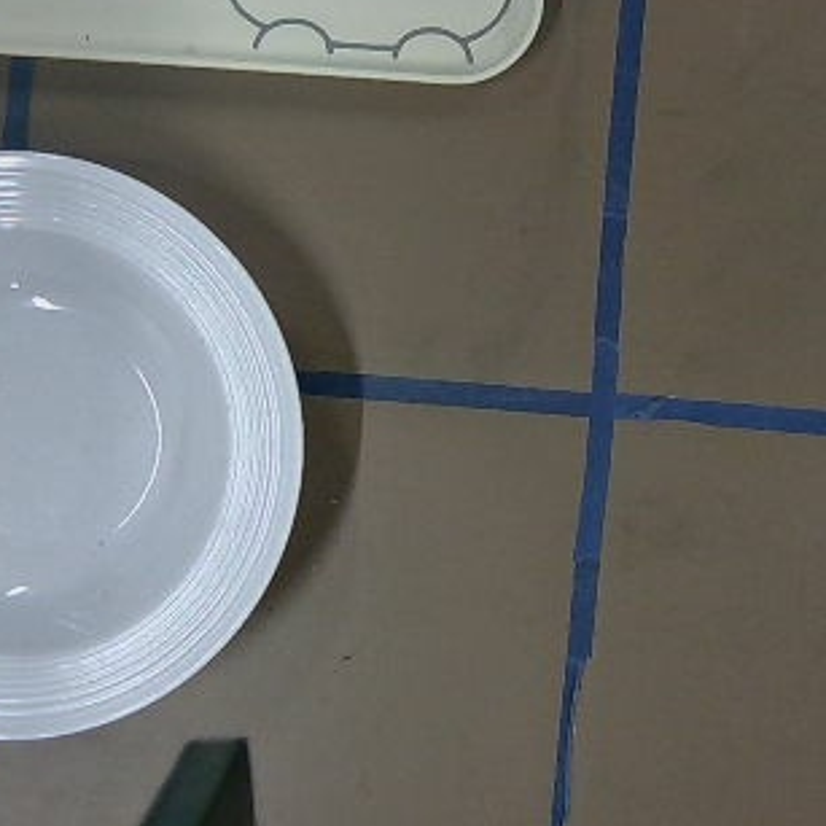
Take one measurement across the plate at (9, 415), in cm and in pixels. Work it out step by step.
Real size ≈ 22.0 cm
Edges: (8, 154), (8, 735)
Apparent size = 735 - 154 = 581 px
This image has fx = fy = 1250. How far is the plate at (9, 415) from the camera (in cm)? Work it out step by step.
Depth = focal length * real size / apparent size = 1250 * 22.0 / 581 = 47.3 cm
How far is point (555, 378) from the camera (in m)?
0.504
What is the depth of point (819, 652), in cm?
50.4
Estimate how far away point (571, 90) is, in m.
0.504
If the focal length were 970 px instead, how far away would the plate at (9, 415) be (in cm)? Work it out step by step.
Depth = focal length * real size / apparent size = 970 * 22.0 / 581 = 36.7 cm
